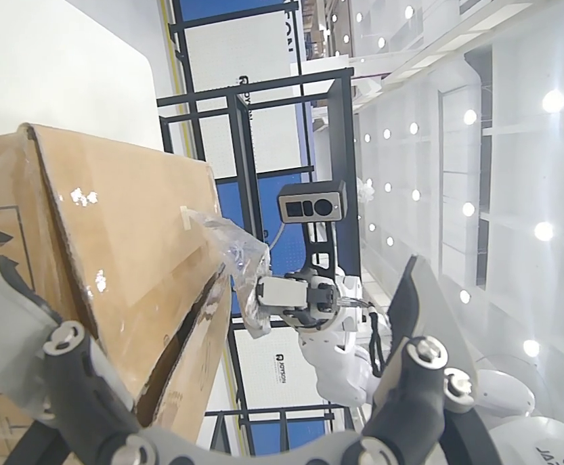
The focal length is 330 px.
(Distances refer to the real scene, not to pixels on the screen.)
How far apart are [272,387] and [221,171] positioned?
2.383m

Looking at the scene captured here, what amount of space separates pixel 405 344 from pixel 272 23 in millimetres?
3348

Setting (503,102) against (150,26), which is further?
(503,102)

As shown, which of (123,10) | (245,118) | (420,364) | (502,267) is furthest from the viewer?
(502,267)

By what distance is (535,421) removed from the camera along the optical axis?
1.569 feet

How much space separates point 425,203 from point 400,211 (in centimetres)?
58.5

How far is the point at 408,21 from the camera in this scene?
14.692 ft

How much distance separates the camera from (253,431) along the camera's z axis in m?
3.215

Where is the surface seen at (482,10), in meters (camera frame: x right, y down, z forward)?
(2.177, -2.408, 3.622)

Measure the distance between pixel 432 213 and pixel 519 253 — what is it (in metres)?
1.337

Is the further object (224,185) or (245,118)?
(224,185)

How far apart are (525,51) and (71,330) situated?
16.947 feet

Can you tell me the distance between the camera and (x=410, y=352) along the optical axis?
0.082 m

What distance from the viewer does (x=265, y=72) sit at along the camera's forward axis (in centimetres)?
294.3

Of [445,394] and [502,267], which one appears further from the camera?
[502,267]

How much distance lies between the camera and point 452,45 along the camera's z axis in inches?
165.02

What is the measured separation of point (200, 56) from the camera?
2893 mm

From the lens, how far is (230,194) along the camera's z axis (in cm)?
307.0

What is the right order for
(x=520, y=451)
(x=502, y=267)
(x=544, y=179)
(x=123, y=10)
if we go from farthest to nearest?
1. (x=502, y=267)
2. (x=544, y=179)
3. (x=123, y=10)
4. (x=520, y=451)

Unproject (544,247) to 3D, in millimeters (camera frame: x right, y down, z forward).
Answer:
(3141, 177, 4034)

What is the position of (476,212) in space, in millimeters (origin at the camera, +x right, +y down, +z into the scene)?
(2716, -282, 4722)

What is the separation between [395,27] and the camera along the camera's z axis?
471.3 centimetres

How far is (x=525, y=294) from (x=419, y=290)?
5247 mm
